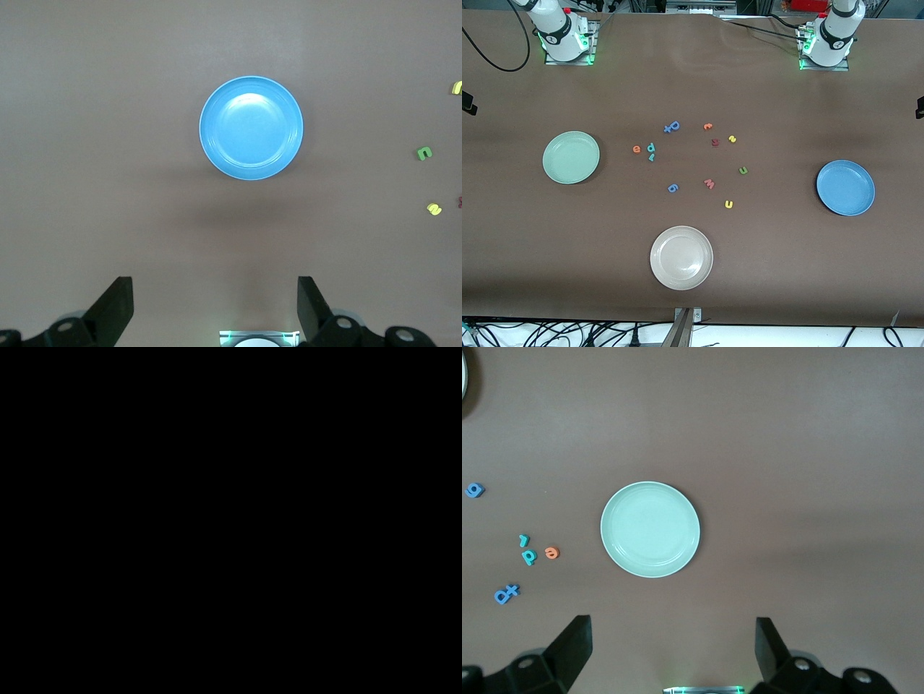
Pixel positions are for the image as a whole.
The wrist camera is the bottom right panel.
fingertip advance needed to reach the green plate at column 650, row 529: 16.4 inches
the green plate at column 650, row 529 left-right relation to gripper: Left
